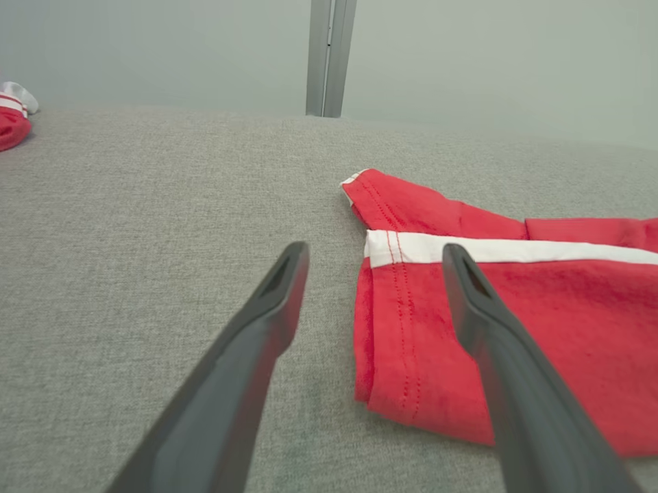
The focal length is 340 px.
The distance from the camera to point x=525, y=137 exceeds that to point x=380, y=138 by 7.2 centimeters.
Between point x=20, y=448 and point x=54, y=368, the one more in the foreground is point x=20, y=448.
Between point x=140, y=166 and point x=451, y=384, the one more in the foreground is point x=451, y=384.
